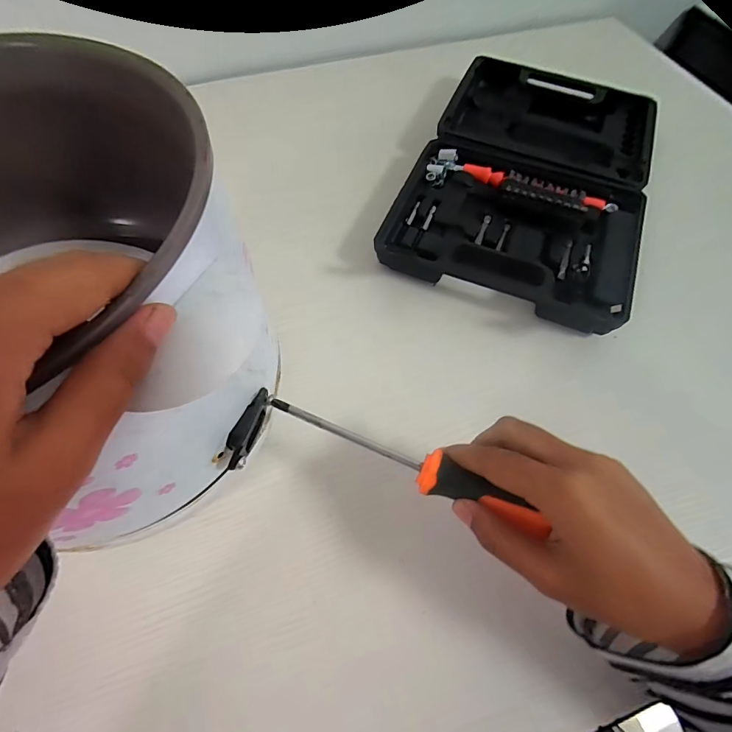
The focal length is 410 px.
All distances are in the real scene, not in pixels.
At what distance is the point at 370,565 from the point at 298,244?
0.275 meters

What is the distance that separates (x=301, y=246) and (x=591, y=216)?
0.270m

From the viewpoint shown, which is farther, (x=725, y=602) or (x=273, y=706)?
(x=273, y=706)

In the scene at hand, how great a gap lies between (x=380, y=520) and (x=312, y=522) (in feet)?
0.145

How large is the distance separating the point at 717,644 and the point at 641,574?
0.110 feet

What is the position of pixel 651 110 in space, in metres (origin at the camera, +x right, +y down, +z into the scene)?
(0.315, -0.282, 0.457)

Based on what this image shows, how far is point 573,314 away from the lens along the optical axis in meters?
0.322

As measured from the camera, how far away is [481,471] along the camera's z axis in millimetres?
207

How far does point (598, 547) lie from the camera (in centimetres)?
16.9

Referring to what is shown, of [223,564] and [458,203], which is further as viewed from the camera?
[458,203]

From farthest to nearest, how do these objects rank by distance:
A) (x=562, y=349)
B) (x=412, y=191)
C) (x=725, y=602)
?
(x=412, y=191) → (x=562, y=349) → (x=725, y=602)

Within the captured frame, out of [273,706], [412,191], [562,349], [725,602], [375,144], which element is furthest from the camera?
[375,144]

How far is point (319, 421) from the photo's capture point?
23.4 cm

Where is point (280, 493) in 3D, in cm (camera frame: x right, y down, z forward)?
(-5.8, 8.5, 27.7)

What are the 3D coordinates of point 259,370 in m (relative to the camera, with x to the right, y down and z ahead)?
(-0.060, 0.002, 0.235)

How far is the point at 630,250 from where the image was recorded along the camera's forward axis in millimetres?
351

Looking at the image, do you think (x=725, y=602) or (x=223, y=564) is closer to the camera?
(x=725, y=602)

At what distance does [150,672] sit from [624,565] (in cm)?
25.3

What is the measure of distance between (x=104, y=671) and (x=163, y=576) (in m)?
0.054

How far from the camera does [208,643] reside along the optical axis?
0.240 metres

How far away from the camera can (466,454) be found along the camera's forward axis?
217mm

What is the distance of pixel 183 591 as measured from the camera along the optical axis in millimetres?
246

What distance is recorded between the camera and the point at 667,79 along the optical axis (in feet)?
2.031
